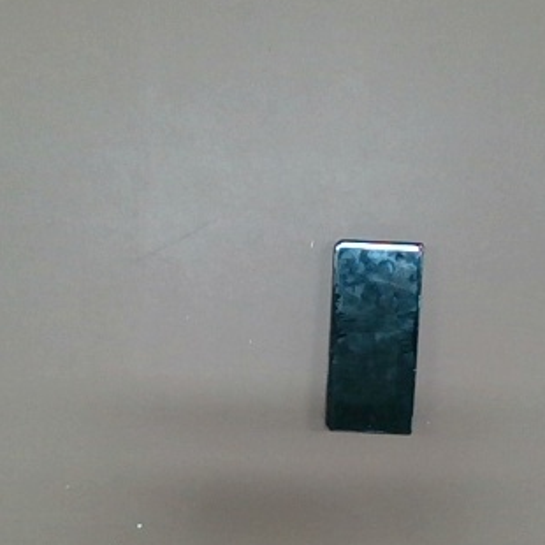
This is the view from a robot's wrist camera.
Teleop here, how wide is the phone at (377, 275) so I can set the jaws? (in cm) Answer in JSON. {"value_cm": 7.1}
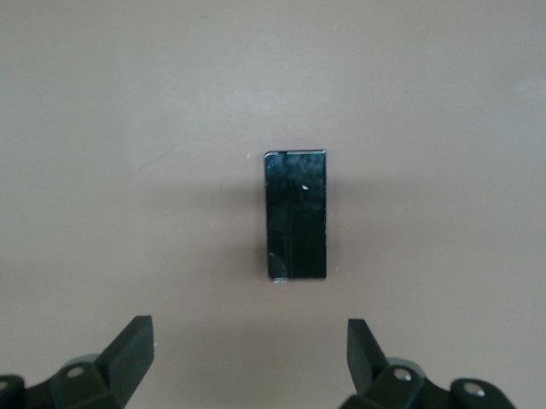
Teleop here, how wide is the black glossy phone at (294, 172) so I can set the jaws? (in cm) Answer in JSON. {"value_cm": 7.0}
